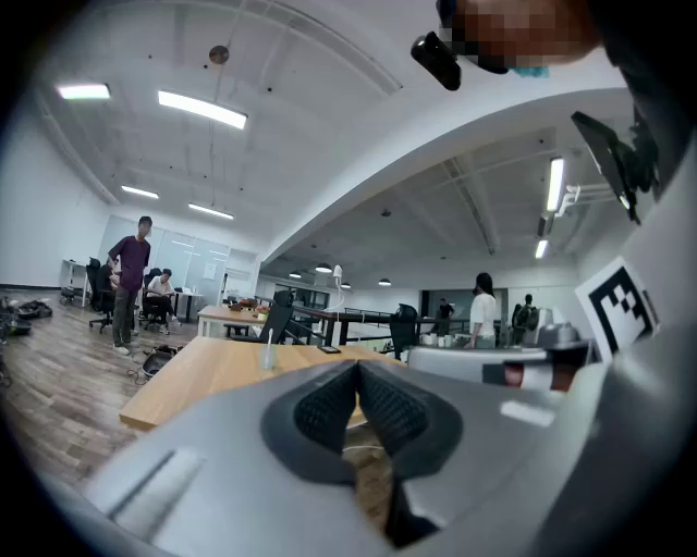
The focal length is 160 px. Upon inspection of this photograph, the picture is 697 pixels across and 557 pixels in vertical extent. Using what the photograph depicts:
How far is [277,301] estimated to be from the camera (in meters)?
1.617

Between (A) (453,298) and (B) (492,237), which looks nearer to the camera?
(B) (492,237)

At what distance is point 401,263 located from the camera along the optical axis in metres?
5.906

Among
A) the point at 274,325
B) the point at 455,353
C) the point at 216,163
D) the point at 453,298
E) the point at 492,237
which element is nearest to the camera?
the point at 455,353

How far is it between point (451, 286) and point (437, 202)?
315.3cm

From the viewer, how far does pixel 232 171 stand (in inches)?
106.53

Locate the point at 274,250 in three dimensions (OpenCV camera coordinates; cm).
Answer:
(-176.5, -63.5, 360.4)

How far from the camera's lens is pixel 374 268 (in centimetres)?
629.2

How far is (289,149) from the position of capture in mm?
2277

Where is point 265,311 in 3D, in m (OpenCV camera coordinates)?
(-0.991, 0.394, 1.759)

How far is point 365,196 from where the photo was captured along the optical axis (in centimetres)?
147.0

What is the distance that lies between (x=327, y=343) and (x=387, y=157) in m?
1.598

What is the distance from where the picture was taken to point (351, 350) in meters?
1.110

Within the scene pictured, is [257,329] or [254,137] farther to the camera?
[257,329]

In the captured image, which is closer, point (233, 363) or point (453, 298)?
point (233, 363)

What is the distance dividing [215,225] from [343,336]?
509.6cm

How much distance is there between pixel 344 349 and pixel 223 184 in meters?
4.564

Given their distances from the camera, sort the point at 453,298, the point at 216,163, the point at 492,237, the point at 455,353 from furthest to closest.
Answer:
the point at 453,298 > the point at 492,237 > the point at 216,163 > the point at 455,353

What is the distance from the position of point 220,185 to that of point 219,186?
7.6cm

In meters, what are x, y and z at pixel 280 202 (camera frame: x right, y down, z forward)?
(-1.824, -1.957, 3.860)

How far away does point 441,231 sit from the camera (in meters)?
3.970

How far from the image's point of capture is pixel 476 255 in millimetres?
4871

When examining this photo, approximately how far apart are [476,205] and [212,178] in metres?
5.907
